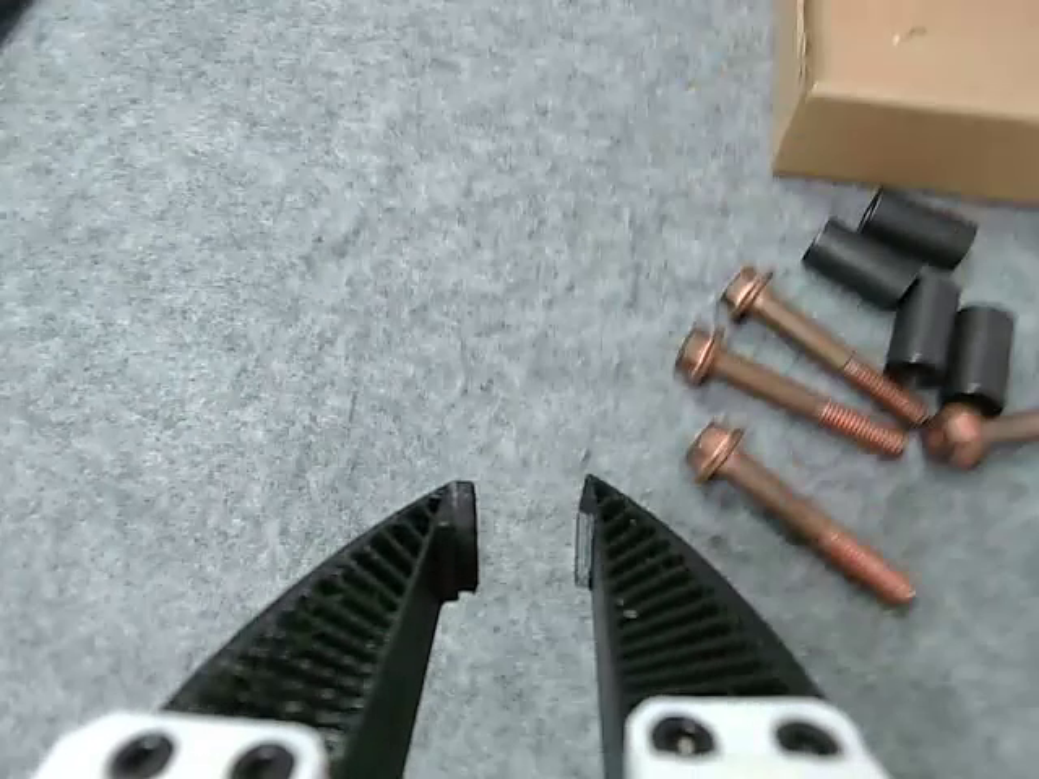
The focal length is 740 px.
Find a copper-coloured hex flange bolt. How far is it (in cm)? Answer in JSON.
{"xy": [716, 455], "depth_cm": 21.7}
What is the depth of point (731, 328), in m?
0.247
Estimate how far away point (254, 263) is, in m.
0.270
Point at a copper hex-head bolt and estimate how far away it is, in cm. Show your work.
Pixel: (705, 357)
Edges: (682, 347), (903, 432)
Span in pixels = √((903 - 682)² + (432 - 347)²) = 237 px
Physical span ≈ 7.1 cm
Depth = focal length · physical span / span in pixels = 740 · 7.1 / 237 = 22.2 cm
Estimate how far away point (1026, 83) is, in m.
0.268
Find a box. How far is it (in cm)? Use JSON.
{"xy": [903, 93], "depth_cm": 23.8}
